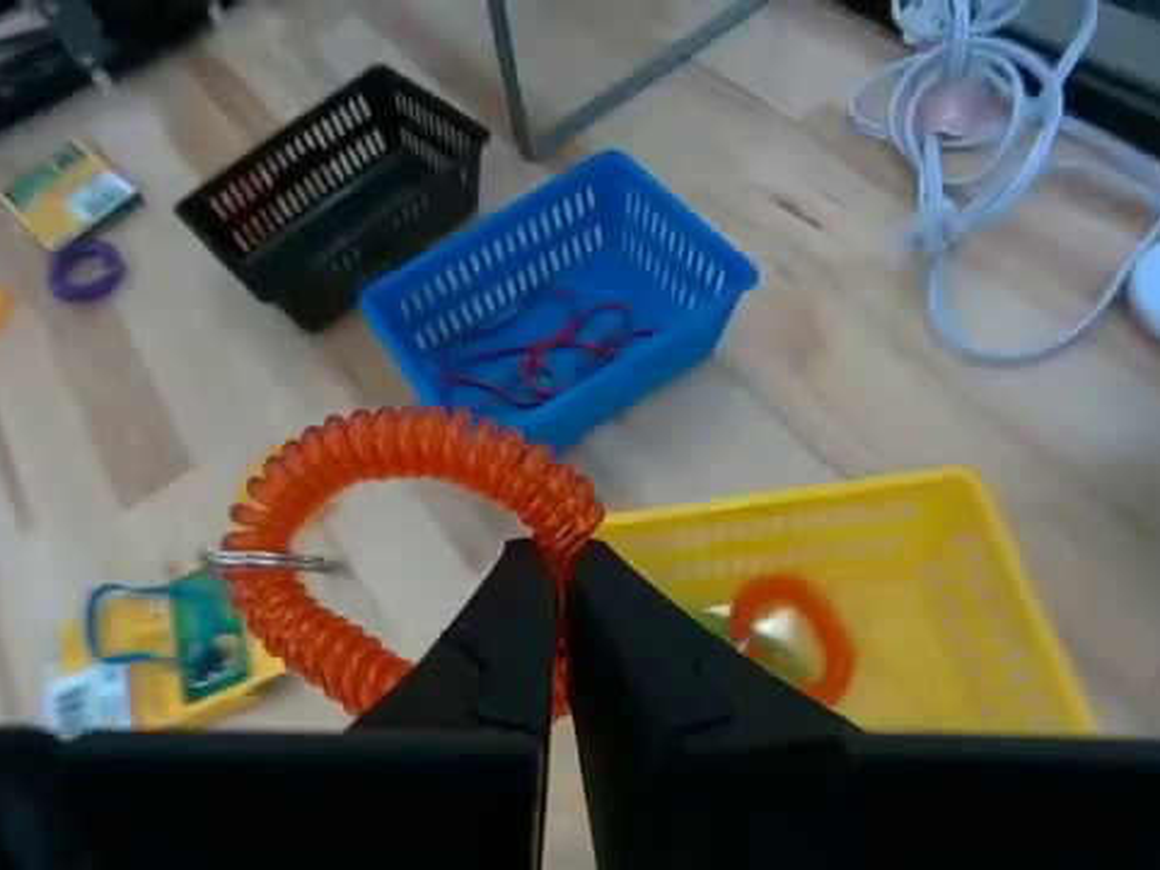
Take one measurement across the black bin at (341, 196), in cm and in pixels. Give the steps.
True span ≈ 15.6 cm
Opposite edges: (237, 277), (454, 107)
Span in pixels = √((454 − 237)² + (277 − 107)²) = 276 px
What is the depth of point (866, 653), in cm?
30.5
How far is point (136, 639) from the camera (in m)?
0.36
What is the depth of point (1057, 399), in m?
0.34
